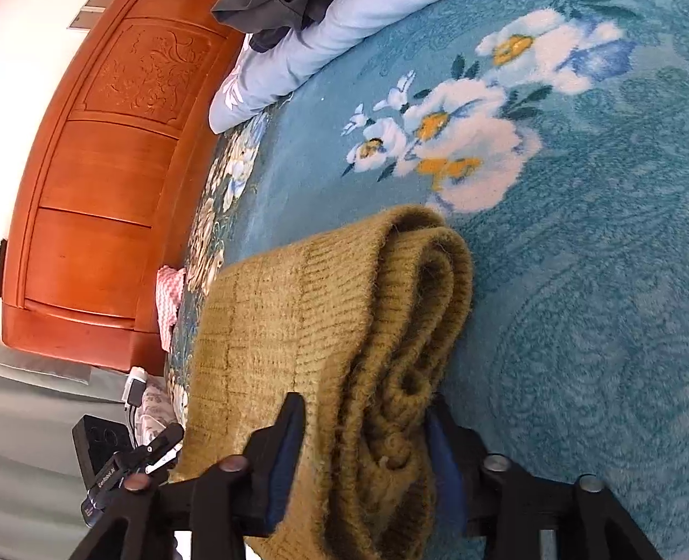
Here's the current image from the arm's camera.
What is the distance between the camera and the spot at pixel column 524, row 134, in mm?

Depth: 130 millimeters.

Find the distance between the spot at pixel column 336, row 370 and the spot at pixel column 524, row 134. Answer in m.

Best guess: 0.136 meters.

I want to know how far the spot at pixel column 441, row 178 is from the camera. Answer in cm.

17.1 centimeters, roughly.

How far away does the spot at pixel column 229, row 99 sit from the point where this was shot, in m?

Depth: 0.512 meters.

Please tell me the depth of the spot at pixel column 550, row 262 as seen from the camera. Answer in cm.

About 11.1 centimeters from the camera.

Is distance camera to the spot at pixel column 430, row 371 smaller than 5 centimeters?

No.

